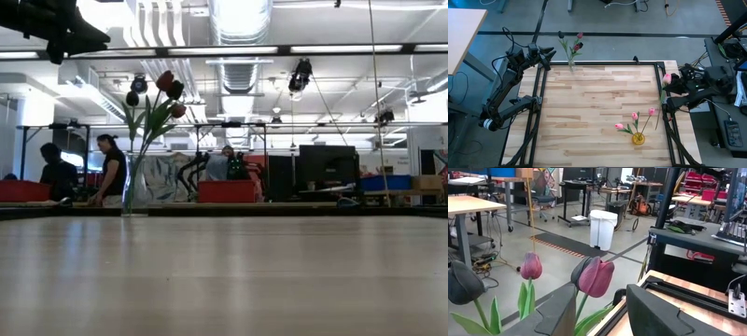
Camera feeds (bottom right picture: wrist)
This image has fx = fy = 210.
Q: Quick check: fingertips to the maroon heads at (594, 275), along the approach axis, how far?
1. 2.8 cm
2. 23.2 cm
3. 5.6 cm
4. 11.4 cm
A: 4
